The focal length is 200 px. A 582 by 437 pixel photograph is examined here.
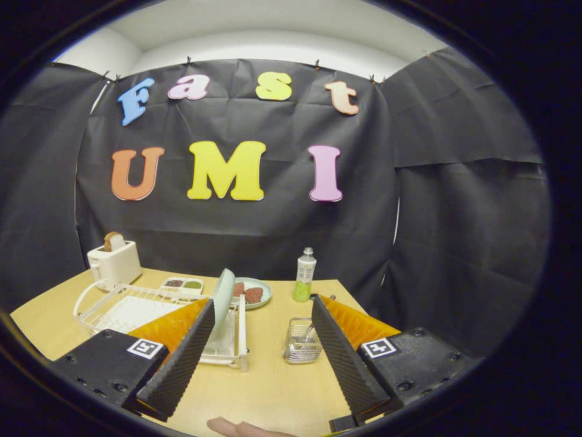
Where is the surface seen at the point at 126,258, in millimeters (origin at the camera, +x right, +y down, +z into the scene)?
(-590, 163, 506)

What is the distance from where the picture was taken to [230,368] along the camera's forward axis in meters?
0.25

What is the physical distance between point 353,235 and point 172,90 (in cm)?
135.6

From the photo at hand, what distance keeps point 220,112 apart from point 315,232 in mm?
833

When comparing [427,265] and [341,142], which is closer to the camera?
[427,265]

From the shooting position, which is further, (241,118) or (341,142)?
(341,142)

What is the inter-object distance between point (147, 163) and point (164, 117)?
0.30 metres

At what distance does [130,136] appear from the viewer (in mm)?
669

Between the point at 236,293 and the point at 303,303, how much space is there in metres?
0.23

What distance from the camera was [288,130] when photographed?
0.88 m

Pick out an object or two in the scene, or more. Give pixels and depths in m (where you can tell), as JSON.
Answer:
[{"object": "white wire dish rack", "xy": [127, 309]}, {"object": "white toaster", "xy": [115, 262], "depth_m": 0.436}, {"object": "pale green plate", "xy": [223, 295]}, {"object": "small wire basket", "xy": [302, 347]}, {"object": "green bottle", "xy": [304, 275], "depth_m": 0.612}, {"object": "small divided tray", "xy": [182, 284], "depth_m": 0.608}]

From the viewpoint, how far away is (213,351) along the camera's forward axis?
301 mm

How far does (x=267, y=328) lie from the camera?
0.44 meters

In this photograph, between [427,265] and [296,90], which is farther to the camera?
[296,90]

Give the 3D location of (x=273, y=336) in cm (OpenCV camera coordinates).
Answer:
(-3.4, 34.1, 40.6)

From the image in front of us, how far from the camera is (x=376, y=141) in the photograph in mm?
957

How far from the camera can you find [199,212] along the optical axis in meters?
0.81

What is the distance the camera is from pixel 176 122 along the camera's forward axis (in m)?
0.73
